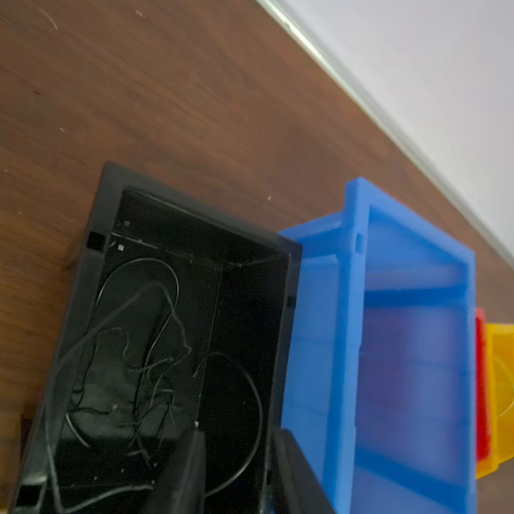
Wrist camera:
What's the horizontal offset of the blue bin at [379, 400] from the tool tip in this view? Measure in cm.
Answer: 12.9 cm to the right.
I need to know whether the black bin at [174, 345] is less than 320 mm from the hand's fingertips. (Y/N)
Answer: Y.
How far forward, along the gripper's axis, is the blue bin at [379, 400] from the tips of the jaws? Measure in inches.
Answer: 5.3 in.
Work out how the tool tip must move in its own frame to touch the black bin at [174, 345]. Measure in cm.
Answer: 4.2 cm to the left, then 6.8 cm down, then 11.2 cm forward.
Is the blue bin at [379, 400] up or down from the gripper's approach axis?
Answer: Down.
